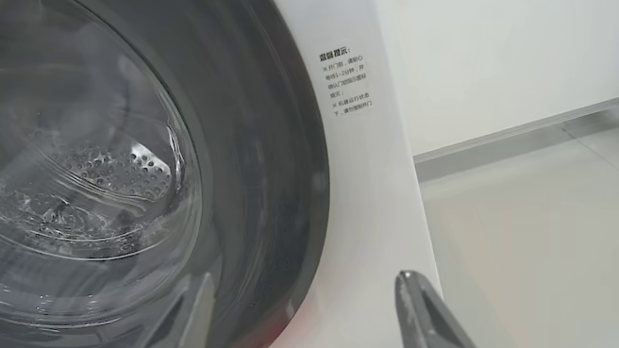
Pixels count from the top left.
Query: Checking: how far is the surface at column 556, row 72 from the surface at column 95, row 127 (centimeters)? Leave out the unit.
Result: 92.9
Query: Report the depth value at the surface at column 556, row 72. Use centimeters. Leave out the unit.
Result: 101.0
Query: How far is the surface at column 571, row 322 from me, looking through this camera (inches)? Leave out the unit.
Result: 25.5
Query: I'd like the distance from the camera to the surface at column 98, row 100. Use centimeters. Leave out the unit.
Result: 39.1
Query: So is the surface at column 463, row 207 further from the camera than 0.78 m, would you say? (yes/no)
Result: yes
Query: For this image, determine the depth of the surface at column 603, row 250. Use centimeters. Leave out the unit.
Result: 75.9
